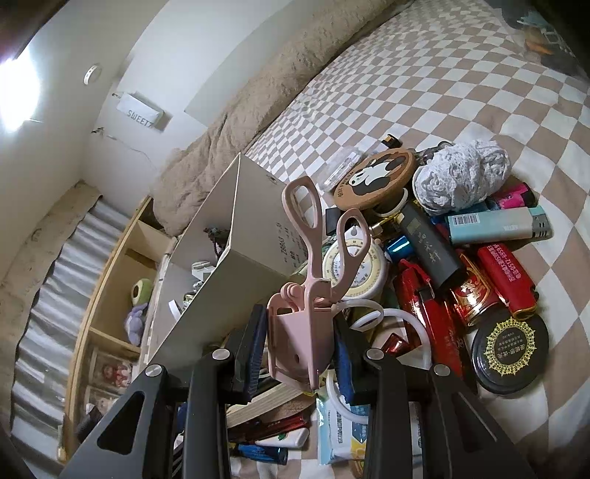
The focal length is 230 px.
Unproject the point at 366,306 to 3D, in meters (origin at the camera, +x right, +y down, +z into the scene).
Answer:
(0.043, 0.033, 0.133)

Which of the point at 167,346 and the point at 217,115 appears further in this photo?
the point at 217,115

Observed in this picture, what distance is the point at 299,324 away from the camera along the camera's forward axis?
3.81 inches

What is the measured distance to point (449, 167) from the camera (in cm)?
11.7

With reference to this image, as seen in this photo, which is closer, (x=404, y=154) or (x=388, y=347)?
(x=388, y=347)

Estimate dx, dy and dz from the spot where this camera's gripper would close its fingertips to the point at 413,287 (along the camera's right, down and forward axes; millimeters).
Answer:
(77, -13, 8)

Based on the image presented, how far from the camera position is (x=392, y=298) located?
0.161 metres

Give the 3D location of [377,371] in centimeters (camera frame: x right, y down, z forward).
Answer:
(2.8, 4.2, 6.9)

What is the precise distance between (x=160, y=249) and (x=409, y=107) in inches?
54.68

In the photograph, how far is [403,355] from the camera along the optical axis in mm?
122

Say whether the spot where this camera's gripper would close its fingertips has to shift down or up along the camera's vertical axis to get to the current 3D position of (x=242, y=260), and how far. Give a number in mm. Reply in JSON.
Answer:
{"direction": "up", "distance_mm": 31}

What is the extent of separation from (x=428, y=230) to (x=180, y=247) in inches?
18.34

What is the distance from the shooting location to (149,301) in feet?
3.109

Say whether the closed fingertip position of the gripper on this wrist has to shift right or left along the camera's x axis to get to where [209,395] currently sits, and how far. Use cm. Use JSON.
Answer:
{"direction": "left", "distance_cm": 2.8}

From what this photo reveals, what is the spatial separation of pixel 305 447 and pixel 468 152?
26.4cm

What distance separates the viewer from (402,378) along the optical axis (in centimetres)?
6.2

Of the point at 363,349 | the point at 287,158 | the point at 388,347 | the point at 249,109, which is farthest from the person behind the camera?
the point at 249,109

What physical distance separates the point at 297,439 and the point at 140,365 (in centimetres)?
84.8

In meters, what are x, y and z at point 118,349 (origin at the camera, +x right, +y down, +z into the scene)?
(-0.727, 0.391, 0.649)

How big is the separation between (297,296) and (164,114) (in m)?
1.411

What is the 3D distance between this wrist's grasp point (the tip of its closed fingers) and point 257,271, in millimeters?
64

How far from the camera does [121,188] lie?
1.189m

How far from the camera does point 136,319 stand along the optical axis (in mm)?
790

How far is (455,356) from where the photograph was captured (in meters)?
0.093

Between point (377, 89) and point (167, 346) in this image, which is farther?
point (377, 89)

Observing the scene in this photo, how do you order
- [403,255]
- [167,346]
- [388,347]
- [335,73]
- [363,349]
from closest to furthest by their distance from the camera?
[363,349] → [388,347] → [403,255] → [167,346] → [335,73]

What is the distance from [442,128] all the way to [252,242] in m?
0.238
